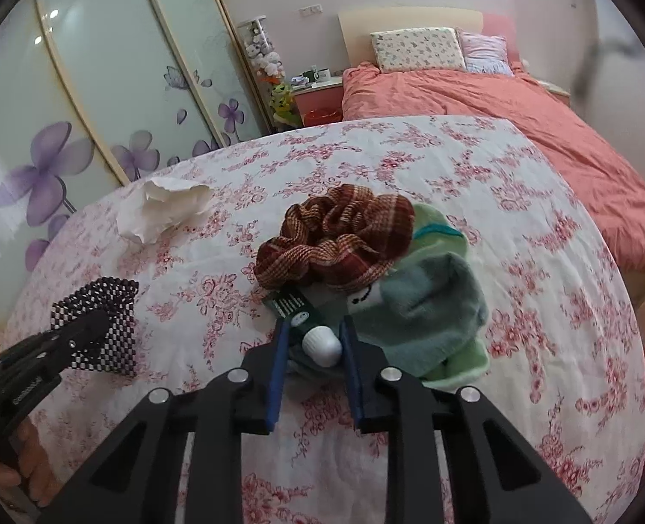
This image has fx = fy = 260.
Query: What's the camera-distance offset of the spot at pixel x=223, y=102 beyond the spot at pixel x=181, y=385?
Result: 142.8 cm
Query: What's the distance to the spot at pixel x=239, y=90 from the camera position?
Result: 174.8 cm
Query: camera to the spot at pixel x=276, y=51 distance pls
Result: 167.4 cm
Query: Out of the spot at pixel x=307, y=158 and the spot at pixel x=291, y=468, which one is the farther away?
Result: the spot at pixel x=307, y=158
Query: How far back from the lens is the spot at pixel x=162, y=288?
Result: 20.4 cm
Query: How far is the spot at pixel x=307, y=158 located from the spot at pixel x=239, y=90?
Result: 206.1 cm
